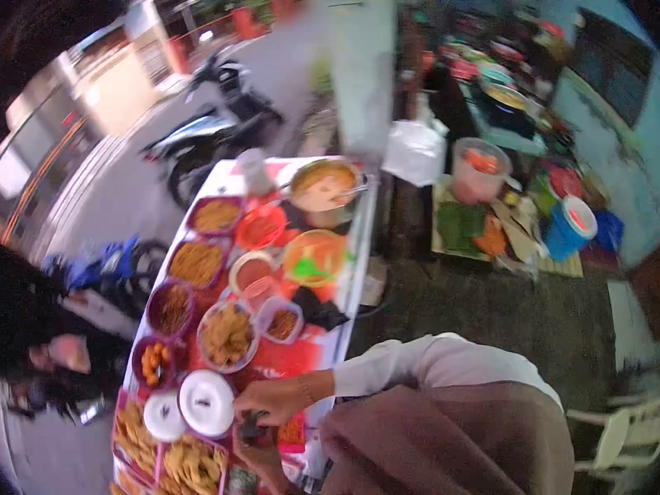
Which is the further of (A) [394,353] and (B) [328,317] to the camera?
(B) [328,317]

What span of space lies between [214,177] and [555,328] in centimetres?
201.0

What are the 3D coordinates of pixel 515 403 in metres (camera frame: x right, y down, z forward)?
(0.146, 0.120, 0.129)

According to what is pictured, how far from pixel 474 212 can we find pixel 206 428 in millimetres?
1366

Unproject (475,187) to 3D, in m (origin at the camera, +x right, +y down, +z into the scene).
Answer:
(0.704, -0.296, 1.058)

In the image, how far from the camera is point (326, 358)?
2.295 feet

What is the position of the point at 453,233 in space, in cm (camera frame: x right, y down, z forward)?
(57.7, -7.0, 108.2)

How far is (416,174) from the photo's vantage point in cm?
77.4

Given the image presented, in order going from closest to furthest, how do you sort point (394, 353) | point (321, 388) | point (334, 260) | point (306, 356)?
1. point (321, 388)
2. point (394, 353)
3. point (306, 356)
4. point (334, 260)

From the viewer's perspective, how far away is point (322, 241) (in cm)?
89.7

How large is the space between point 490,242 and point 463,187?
0.296m

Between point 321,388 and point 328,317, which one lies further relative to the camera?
point 328,317

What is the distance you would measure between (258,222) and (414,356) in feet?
2.413

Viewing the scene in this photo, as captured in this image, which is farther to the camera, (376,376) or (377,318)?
(377,318)

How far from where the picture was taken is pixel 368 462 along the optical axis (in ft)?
0.652

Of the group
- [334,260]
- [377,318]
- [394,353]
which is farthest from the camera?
[377,318]

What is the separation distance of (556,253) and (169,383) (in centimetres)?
179.8

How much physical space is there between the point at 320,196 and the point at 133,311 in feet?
4.631

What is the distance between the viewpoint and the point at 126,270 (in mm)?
1132

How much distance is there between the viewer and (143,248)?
1388 millimetres

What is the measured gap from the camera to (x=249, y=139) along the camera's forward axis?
1.960 metres

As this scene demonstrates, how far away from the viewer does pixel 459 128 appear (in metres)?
1.193

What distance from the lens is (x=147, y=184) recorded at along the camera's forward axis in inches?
75.95
